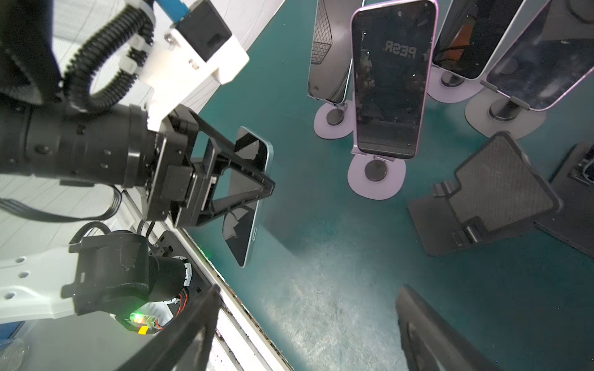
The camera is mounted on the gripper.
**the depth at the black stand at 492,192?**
18 cm

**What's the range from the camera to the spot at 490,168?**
18 cm

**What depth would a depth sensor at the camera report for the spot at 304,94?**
44 cm

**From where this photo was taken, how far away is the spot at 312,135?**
39 cm

